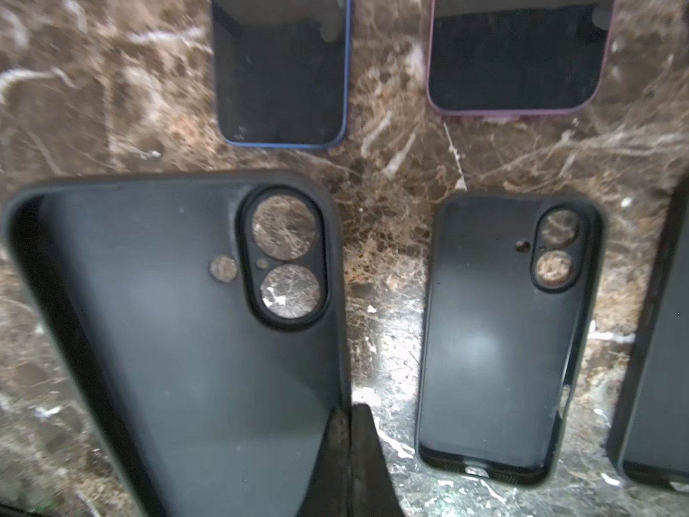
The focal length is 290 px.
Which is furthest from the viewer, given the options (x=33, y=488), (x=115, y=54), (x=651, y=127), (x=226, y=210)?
(x=33, y=488)

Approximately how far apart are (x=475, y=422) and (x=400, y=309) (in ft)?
0.242

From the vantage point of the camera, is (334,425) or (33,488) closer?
(334,425)

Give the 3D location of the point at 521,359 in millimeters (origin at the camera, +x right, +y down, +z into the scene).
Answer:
(93, 50, 151)

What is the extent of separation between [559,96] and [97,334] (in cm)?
19.6

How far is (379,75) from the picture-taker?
0.141m

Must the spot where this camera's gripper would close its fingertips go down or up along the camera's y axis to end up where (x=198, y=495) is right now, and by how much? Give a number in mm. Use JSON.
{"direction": "down", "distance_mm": 43}

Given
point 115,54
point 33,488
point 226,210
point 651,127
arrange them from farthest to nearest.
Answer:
point 33,488
point 115,54
point 651,127
point 226,210

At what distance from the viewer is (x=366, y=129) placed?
0.484ft

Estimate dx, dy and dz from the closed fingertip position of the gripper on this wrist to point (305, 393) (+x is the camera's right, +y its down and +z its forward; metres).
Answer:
(-0.015, -0.007, 0.005)

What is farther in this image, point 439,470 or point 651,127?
point 439,470

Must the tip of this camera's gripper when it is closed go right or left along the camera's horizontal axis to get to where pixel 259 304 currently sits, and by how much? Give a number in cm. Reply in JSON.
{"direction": "left", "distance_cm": 2.8}

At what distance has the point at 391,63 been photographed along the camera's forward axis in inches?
5.47

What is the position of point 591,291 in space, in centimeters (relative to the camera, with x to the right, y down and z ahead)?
(11.6, 1.5, 13.2)

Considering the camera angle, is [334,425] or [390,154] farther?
[390,154]

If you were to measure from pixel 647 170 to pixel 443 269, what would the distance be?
0.096m

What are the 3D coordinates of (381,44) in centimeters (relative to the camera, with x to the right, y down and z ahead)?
(1.8, -9.7, 13.8)

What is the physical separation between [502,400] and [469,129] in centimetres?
13.5

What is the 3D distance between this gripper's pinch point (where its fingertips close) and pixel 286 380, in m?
0.024

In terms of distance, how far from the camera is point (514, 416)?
0.517 ft

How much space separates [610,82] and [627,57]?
0.034 ft

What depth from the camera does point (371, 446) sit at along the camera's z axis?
0.074 m

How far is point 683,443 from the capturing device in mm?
142

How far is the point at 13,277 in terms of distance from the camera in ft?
0.718

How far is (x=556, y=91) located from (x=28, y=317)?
1.187 ft

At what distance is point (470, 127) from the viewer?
0.137 meters

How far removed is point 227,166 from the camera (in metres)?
0.167
